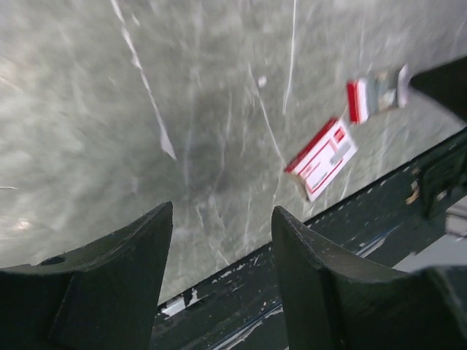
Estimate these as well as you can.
Prompt: Give me the side offset to the small red-and-white box at column 331, row 149, measured from the fingertips. Report lengths in cm. Return JSON. Positive means right.
Response: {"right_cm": 9.1}

Prompt: How far away from the viewer does the small red-and-white box at column 331, row 149 sit (cm)? Return JSON.
Response: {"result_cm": 25.0}

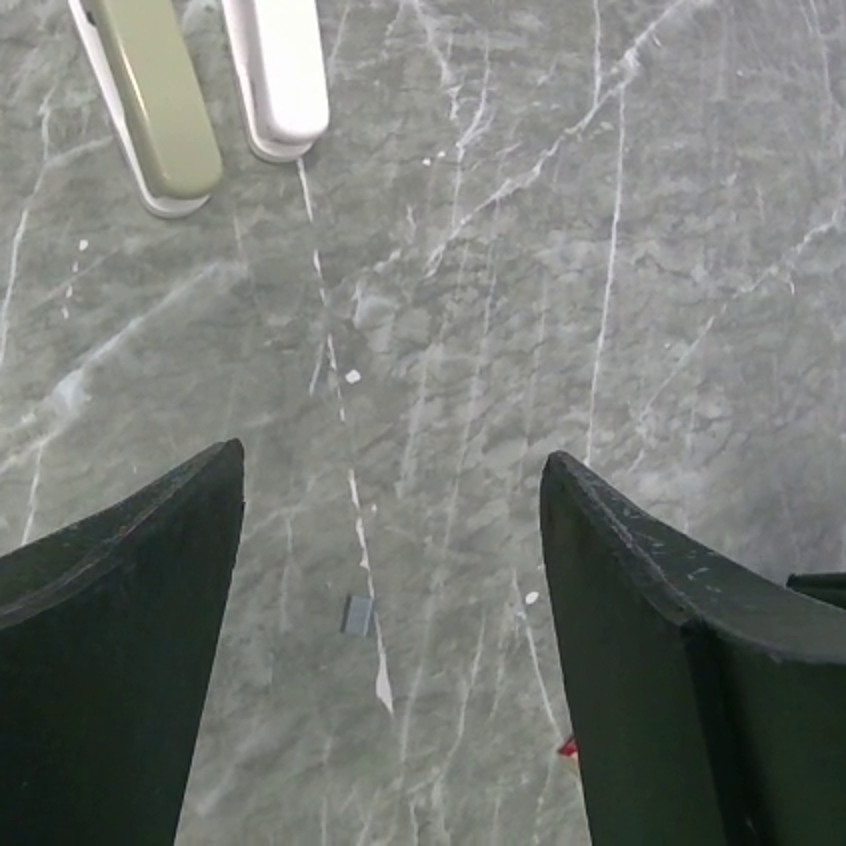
Prompt: Give me the side offset to the stapler at column 119, row 5, measured from the fingertips. Report lengths in cm. Return JSON. Count right as positive.
Response: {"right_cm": -11.1}

Prompt: How far away from the viewer does the stapler at column 119, row 5 sit (cm)? Return JSON.
Response: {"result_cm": 29.3}

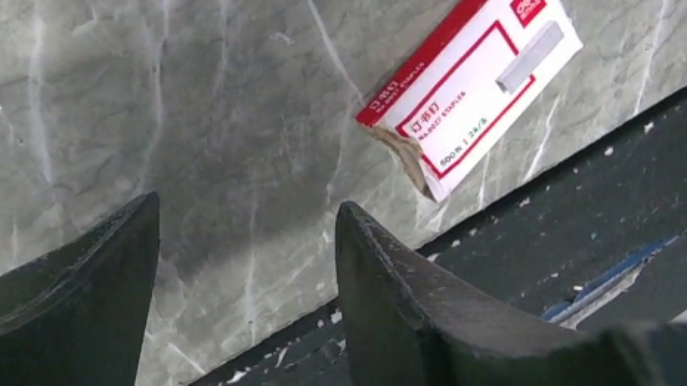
Prompt: Give me the side offset to the box at column 508, row 39, measured from the fingertips. Report lengths in cm. Return JSON. Use signs: + is right.
Response: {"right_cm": 7.5}

Prompt: How far away from the viewer does the box at column 508, row 39 sit (cm)? Return JSON.
Response: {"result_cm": 16.7}

